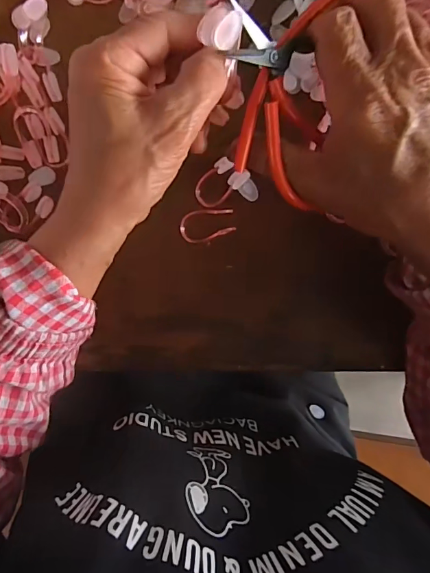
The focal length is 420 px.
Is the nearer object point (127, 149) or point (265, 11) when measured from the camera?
point (127, 149)

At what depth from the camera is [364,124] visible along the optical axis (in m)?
0.210

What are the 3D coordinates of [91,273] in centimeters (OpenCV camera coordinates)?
(-6.9, -0.6, 22.5)

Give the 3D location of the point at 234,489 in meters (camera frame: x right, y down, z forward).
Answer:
(0.010, 0.119, 0.243)

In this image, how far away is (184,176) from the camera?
281mm

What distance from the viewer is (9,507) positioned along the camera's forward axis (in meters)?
0.240

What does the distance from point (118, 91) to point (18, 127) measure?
0.343 ft

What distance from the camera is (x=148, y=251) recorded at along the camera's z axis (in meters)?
0.284

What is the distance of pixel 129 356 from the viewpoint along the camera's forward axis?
0.290 metres

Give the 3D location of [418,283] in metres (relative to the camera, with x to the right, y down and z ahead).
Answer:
(0.108, -0.001, 0.242)

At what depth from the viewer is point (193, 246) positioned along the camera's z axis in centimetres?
28.9

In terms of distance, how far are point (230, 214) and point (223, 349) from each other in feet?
0.312

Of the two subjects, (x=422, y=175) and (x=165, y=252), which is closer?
(x=422, y=175)

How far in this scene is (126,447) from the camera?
0.250 m

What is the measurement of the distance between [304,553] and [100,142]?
0.218 metres

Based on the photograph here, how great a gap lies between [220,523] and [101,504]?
0.062m

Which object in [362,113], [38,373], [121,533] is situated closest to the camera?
[121,533]

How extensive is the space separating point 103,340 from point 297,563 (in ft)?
0.559

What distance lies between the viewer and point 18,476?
0.260 m

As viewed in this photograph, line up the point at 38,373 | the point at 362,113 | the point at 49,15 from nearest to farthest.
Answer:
the point at 362,113 → the point at 38,373 → the point at 49,15

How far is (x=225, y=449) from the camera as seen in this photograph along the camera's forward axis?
27.6 centimetres

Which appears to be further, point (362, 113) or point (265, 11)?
point (265, 11)

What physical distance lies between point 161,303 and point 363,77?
0.174 meters
